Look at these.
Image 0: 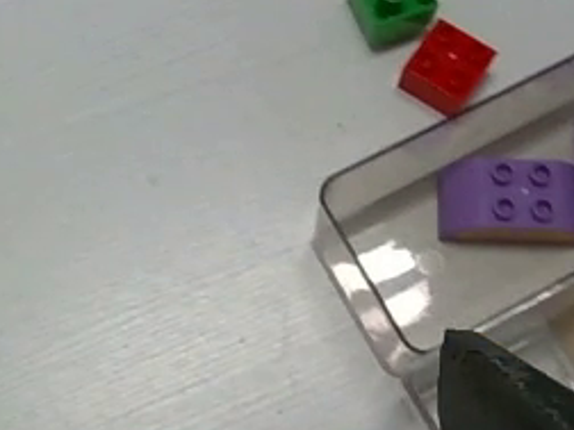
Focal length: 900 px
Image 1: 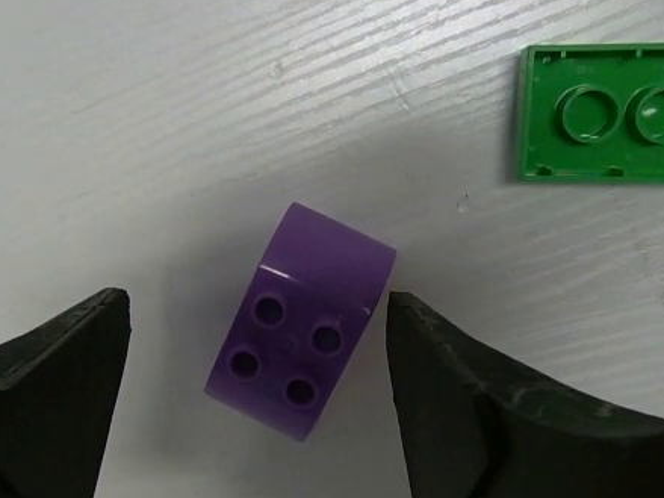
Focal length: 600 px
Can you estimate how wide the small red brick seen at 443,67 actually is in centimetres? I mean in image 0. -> 3.3 cm
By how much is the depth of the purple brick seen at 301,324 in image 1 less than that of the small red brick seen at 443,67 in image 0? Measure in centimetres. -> 25.4 cm
